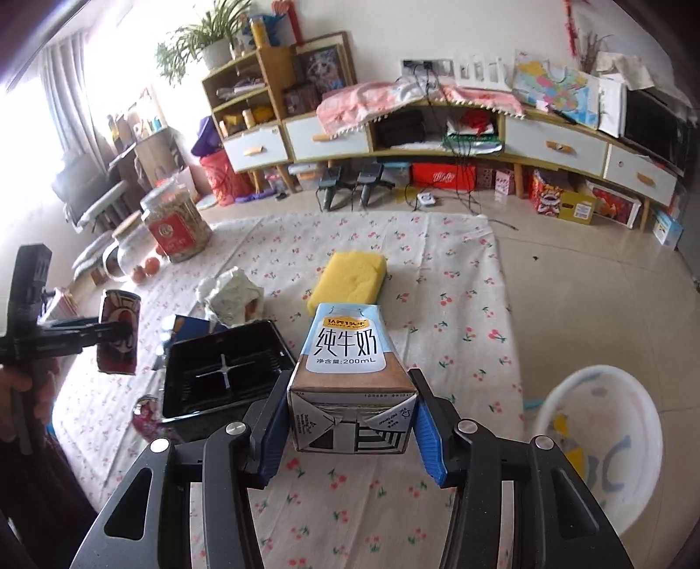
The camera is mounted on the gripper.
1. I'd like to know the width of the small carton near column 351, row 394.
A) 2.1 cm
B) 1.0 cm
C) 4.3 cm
C
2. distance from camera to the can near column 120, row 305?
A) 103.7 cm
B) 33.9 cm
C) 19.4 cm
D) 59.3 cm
C
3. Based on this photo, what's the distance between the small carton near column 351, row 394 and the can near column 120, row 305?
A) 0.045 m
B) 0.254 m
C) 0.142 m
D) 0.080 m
B
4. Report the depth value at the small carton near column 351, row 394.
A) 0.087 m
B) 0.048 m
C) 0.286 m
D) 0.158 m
A
